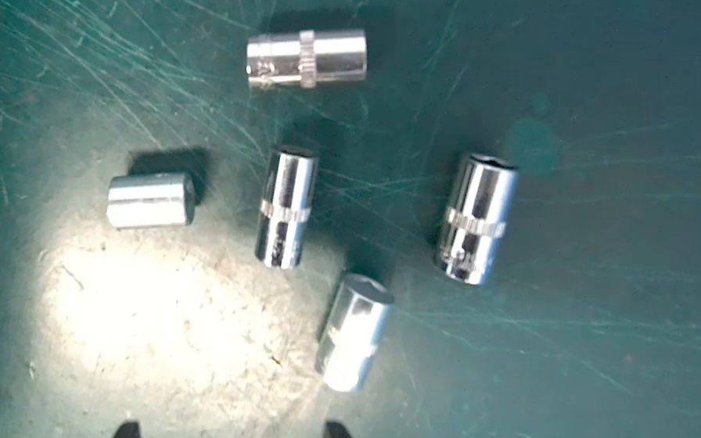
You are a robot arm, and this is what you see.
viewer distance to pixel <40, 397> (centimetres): 14
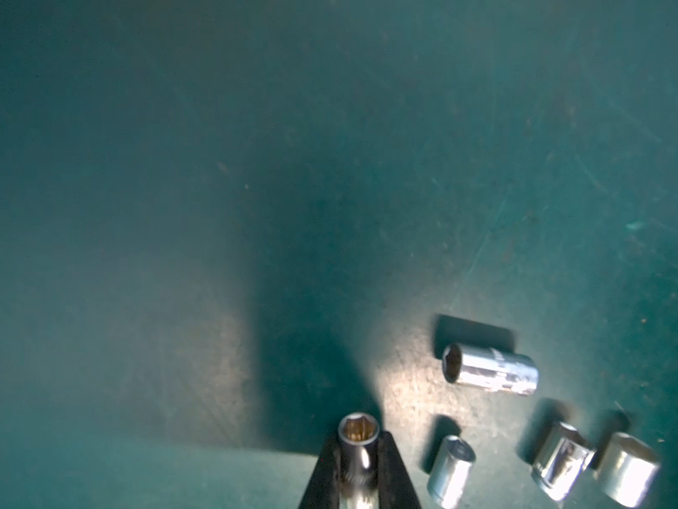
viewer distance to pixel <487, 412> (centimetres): 9
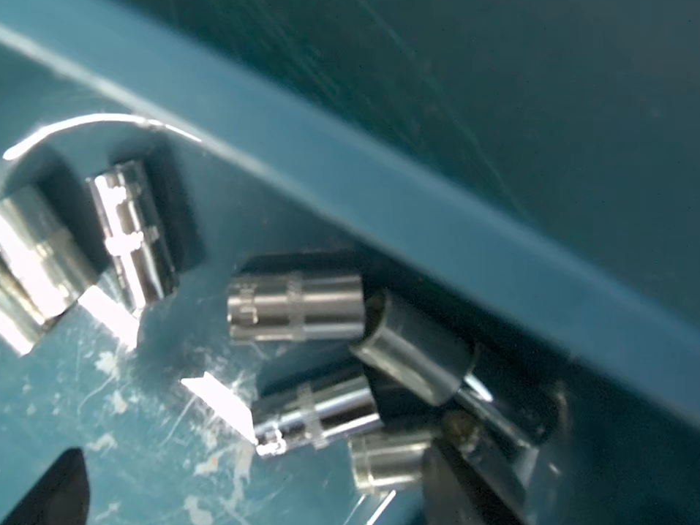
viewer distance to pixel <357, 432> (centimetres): 11
